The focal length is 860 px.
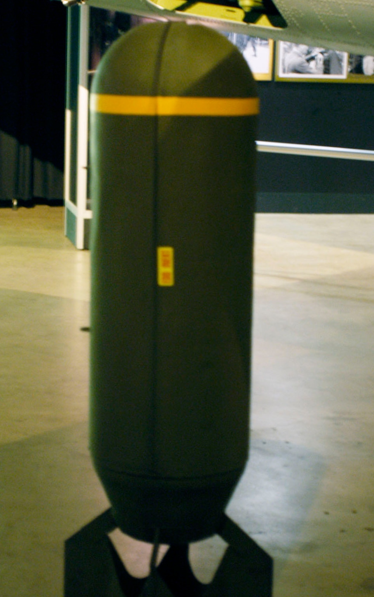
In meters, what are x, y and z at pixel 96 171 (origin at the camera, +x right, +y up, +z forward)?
(-0.18, 0.25, 1.73)

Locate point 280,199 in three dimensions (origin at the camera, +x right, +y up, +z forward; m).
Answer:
(0.99, 1.05, 9.19)

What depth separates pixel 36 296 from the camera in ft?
16.6

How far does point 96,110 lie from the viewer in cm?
171

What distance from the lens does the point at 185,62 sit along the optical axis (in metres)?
1.62

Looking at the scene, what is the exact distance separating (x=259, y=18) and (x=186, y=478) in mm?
3172

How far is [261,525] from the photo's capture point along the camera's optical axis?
2431 millimetres

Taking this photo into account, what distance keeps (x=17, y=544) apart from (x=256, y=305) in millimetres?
2959

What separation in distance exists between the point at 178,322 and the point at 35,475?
1.23 meters

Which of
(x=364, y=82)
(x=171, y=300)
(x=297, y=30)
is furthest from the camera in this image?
(x=364, y=82)

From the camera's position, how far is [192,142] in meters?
1.62

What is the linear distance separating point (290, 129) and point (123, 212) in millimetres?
7764

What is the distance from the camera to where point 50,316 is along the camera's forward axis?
462 cm

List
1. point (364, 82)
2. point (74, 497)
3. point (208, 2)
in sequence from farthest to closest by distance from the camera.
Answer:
point (364, 82) → point (208, 2) → point (74, 497)

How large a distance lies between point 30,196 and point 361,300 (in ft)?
15.7

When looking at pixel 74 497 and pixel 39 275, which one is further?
pixel 39 275

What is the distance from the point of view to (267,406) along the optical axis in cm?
342

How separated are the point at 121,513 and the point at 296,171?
7720 mm

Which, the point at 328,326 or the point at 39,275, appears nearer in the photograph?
the point at 328,326

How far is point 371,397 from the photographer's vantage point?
11.6 ft

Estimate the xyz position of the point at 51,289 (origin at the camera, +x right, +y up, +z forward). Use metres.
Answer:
(-0.82, 0.05, 5.24)

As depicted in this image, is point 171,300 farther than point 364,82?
No

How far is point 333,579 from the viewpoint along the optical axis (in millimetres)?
2156
